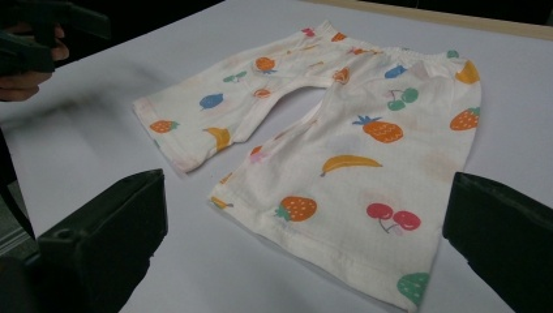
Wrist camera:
sensor-to-pixel <329, 64> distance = 31.0 cm.
sensor-to-pixel <277, 282> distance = 17.1 cm.
sensor-to-pixel <478, 99> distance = 24.6 cm.
sensor-to-pixel <397, 188> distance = 20.2 cm.
sensor-to-pixel <344, 55> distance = 32.5 cm.
sensor-to-pixel <76, 202> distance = 24.5 cm.
viewer distance to pixel <158, 50> = 46.3 cm.
Euclidean distance pixel <478, 99> to pixel <277, 282> = 22.9 cm.
